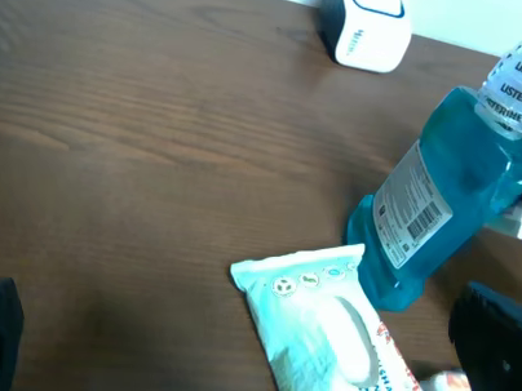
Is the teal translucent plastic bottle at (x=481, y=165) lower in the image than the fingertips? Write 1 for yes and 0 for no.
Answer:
0.
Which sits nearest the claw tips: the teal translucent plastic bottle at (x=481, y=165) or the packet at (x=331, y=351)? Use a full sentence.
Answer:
Of the teal translucent plastic bottle at (x=481, y=165) and the packet at (x=331, y=351), the fingers are closer to the packet.
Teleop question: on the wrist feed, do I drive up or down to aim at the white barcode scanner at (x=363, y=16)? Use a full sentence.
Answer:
For the jaws to point directly at the white barcode scanner at (x=363, y=16), the camera frame direction is up.
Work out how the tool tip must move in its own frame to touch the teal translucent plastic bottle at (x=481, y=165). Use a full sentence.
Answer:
You'd move 0.115 m to the right, 0.021 m down and 0.113 m forward.
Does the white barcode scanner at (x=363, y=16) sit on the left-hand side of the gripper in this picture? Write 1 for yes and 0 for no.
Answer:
0
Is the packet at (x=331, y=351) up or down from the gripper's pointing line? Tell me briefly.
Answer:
Shift down.
